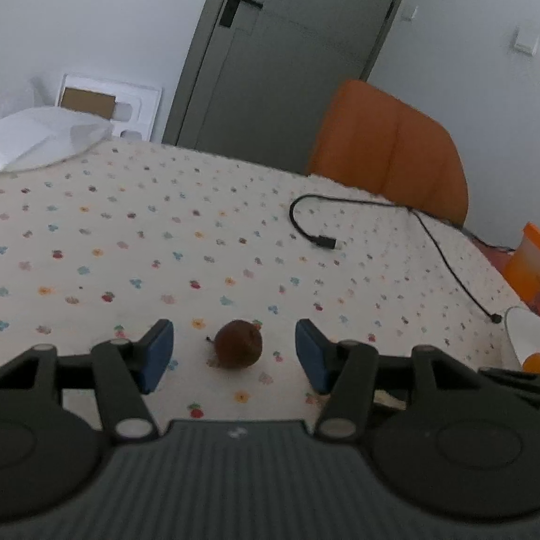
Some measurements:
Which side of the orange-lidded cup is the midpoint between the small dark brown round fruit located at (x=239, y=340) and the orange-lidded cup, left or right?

Left

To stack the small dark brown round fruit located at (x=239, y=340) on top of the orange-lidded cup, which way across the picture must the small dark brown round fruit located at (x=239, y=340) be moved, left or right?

Right

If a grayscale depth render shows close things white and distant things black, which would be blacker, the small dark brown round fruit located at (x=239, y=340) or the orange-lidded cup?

The orange-lidded cup

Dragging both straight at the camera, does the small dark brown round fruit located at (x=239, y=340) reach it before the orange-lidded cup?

Yes

